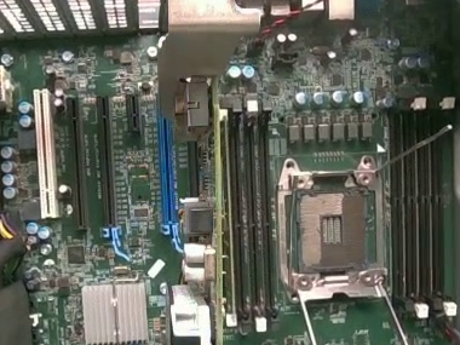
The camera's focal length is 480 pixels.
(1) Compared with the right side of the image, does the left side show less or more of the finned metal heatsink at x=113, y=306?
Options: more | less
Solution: more
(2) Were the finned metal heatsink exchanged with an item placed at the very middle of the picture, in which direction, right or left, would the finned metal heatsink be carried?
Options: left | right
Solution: right
